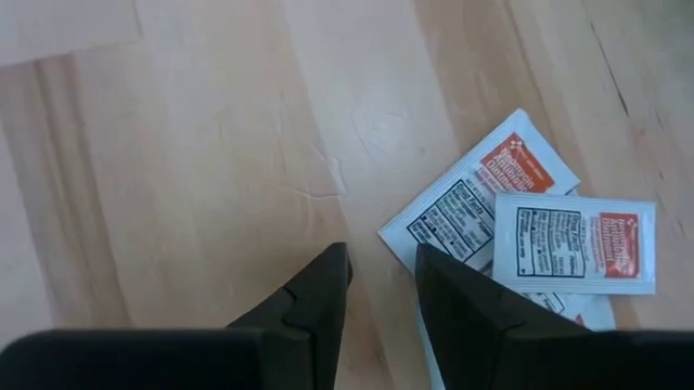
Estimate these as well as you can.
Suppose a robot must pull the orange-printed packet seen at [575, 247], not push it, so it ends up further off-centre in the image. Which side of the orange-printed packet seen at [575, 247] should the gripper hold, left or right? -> right
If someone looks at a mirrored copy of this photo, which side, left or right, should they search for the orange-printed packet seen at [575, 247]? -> left
